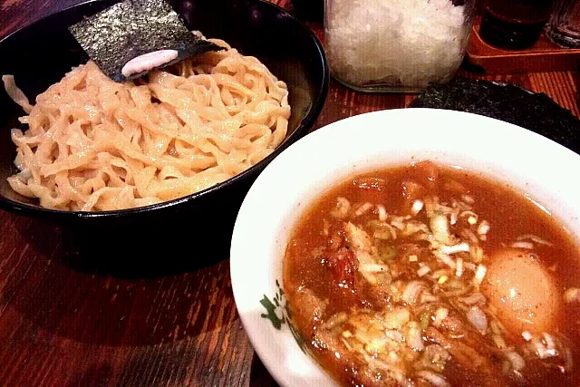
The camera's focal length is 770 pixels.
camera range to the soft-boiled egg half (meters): 0.40
